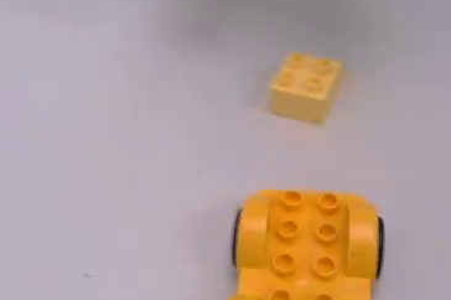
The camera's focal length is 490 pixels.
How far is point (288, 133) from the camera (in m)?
0.27
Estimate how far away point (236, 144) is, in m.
0.27
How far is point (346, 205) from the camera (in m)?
0.21
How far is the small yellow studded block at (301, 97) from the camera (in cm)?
28.0
